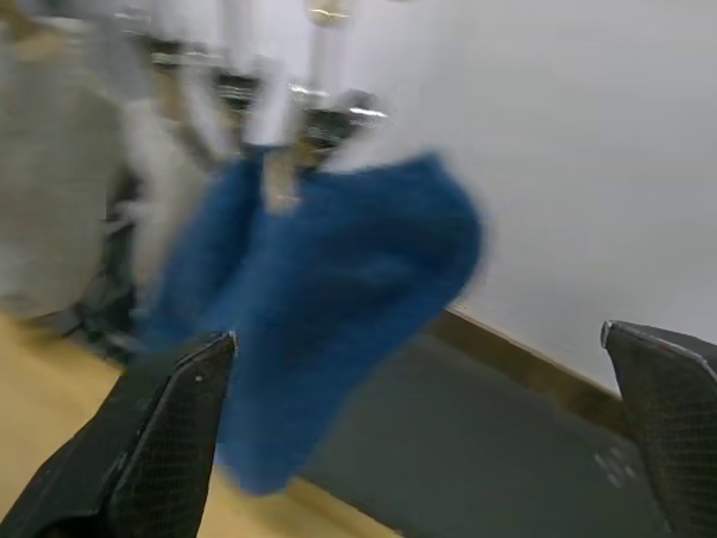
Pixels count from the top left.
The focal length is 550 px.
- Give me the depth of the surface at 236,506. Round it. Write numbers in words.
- Thirty-two centimetres
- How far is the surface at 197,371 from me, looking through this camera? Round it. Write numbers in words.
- Eight centimetres
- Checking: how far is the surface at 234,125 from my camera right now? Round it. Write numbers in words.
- Twenty-six centimetres
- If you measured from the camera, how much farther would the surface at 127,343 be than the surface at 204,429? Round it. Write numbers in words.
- Thirty-one centimetres
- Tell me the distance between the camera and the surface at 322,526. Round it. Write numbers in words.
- Thirty-two centimetres
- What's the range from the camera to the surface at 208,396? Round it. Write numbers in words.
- Nine centimetres
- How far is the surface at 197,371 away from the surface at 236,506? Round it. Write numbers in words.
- Twenty-seven centimetres
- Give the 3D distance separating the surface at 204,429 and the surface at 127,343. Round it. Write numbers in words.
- Thirty-four centimetres
